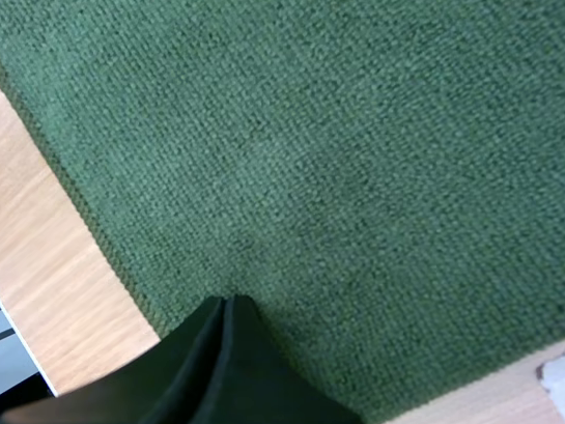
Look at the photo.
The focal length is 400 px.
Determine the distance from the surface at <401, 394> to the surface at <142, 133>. ~0.104 meters
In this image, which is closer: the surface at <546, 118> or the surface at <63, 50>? The surface at <546, 118> is nearer.
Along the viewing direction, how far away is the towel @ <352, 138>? I'd say 0.103 meters.
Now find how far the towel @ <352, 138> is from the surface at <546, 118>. Looks like 0.044 meters.
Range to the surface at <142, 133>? Around 0.118 meters.
